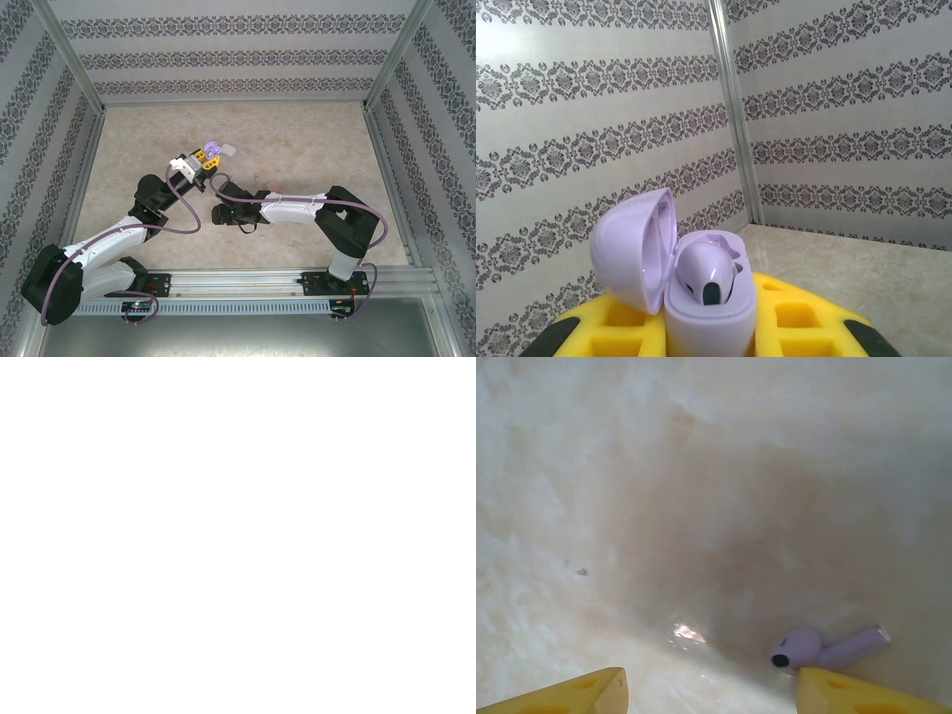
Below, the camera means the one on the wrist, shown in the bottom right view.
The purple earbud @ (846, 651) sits 1.6 in from the gripper's fingertips.
